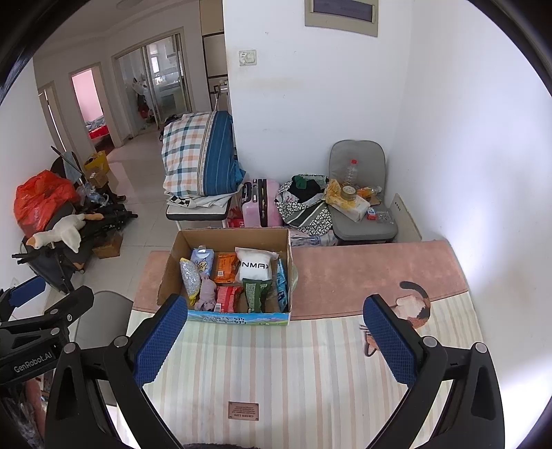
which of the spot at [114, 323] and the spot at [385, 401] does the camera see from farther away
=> The spot at [114, 323].
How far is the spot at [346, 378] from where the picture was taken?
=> 43.5cm.
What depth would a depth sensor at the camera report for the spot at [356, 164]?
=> 120.7cm.
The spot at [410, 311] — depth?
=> 53.7cm.
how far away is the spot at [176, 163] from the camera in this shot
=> 120.8cm.
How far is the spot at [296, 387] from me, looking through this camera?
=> 42.9cm.
